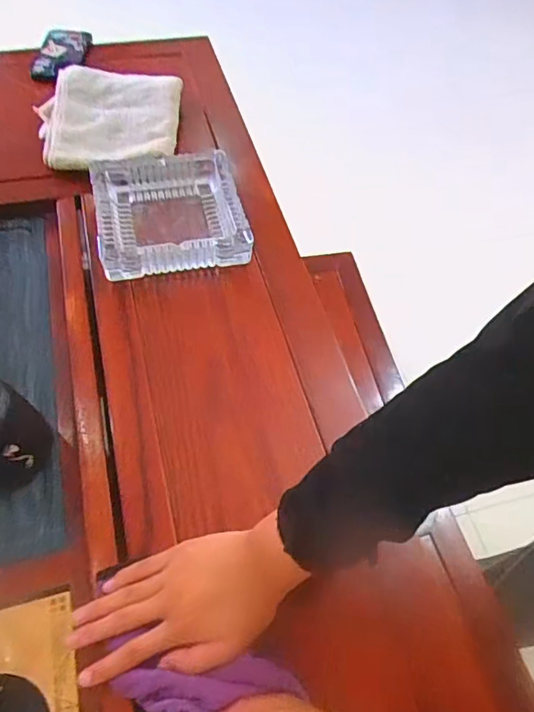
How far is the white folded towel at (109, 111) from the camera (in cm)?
74.6
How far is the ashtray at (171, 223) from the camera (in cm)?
65.2
